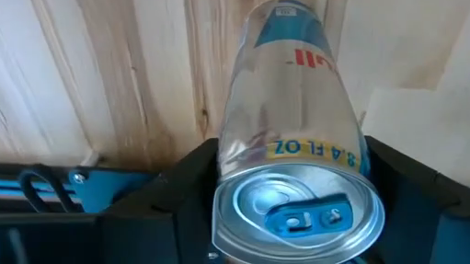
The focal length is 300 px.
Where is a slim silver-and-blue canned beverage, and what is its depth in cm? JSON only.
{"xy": [300, 213], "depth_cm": 7.9}
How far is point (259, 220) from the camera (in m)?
0.083
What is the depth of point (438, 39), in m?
0.191
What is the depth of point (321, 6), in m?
0.183
